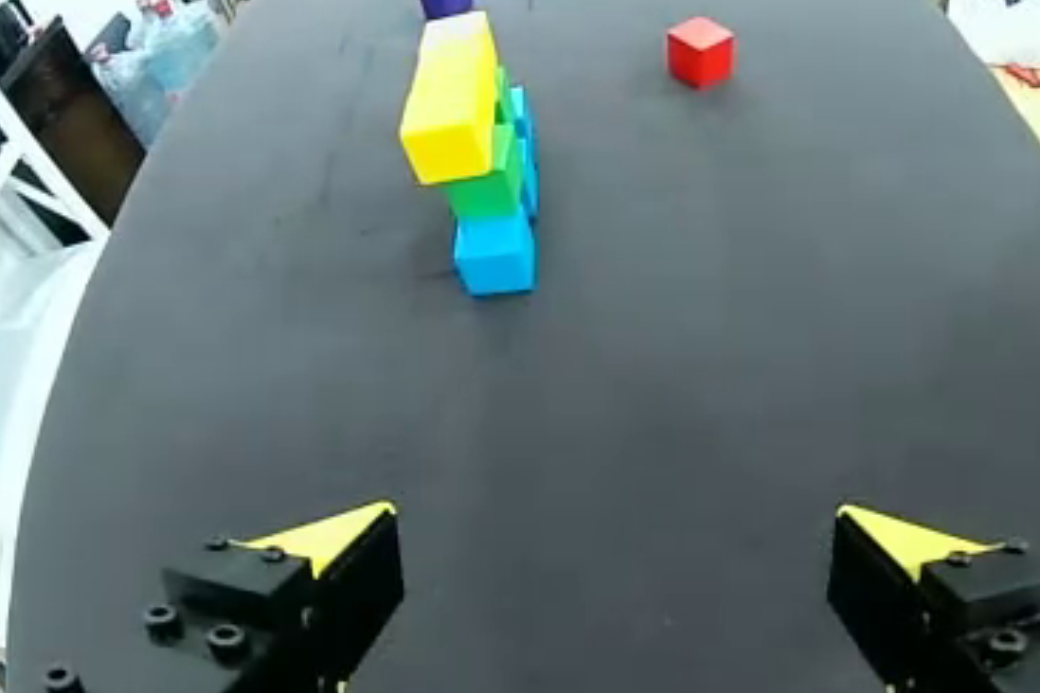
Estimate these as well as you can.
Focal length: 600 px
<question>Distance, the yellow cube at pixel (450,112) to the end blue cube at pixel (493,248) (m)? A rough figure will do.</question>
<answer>Looks like 0.06 metres.</answer>
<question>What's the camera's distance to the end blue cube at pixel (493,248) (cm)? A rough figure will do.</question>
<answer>Roughly 26 centimetres.</answer>
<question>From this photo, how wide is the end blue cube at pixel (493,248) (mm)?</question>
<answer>The end blue cube at pixel (493,248): about 37 millimetres.</answer>
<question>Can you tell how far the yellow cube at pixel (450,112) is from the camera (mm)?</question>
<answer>227 millimetres from the camera.</answer>
